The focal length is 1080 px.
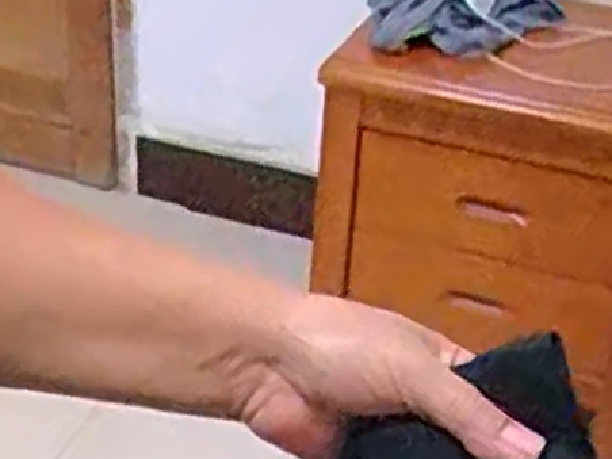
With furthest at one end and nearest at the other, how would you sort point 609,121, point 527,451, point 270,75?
point 270,75 > point 609,121 > point 527,451

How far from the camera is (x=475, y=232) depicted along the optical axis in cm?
148.3

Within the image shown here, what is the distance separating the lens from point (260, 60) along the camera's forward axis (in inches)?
73.97

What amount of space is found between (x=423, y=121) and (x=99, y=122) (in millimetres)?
845

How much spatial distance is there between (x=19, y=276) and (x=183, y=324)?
70 mm

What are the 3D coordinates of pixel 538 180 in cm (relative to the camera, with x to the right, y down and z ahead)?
(31.2, -6.5, 145.8)

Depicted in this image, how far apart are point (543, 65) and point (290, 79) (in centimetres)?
48.6

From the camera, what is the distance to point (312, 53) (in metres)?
1.803

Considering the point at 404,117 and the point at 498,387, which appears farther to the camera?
the point at 404,117

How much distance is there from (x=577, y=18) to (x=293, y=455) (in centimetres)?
127.4

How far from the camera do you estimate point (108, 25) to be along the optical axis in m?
2.000

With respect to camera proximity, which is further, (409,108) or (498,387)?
(409,108)

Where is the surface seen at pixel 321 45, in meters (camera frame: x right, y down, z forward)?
(0.025, -0.292, 1.756)

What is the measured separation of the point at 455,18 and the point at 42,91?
0.886 meters

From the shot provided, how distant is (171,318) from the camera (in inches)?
16.50

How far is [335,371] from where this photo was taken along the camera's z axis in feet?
1.338

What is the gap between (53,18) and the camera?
201.2 centimetres

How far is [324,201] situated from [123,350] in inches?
46.51

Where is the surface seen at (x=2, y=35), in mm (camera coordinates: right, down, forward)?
(-559, -353, 2031)

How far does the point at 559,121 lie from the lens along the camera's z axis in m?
1.396

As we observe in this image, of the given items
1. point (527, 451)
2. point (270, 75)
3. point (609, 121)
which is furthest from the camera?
point (270, 75)

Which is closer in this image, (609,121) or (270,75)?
(609,121)

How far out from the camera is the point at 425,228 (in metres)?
1.510
